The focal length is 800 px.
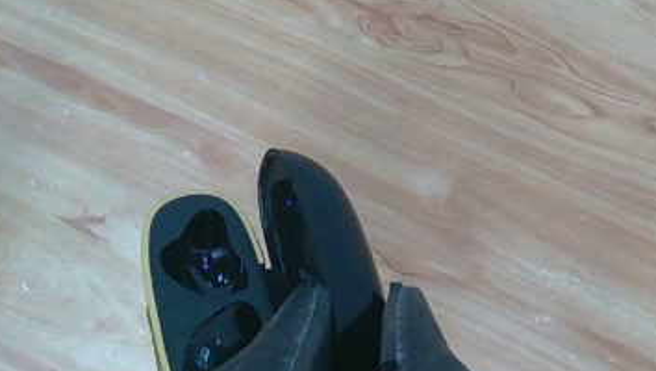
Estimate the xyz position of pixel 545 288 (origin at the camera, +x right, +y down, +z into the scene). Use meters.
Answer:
(0.109, 0.051, 0.389)

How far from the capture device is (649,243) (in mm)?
387

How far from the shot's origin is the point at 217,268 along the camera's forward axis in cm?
15.6

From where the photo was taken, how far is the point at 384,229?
0.401m

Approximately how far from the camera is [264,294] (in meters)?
0.153

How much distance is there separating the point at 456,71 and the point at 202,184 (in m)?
0.143

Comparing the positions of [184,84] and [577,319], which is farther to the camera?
[184,84]

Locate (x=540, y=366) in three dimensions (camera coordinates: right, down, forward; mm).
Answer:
(105, 89, 383)

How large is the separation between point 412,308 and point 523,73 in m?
0.305

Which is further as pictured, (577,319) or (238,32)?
(238,32)

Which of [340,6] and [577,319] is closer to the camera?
[577,319]

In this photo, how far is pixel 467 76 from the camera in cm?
41.0

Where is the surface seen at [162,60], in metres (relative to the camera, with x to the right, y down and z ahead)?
(-0.086, -0.065, 0.427)

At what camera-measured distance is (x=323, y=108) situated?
1.360ft

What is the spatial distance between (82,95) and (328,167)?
0.447ft

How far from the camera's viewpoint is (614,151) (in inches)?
15.62

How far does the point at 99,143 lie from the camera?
423 mm

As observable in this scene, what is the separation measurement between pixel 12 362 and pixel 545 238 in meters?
0.276

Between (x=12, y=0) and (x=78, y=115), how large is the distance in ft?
0.247

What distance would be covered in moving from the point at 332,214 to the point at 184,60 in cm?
29.6

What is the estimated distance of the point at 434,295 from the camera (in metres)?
0.393
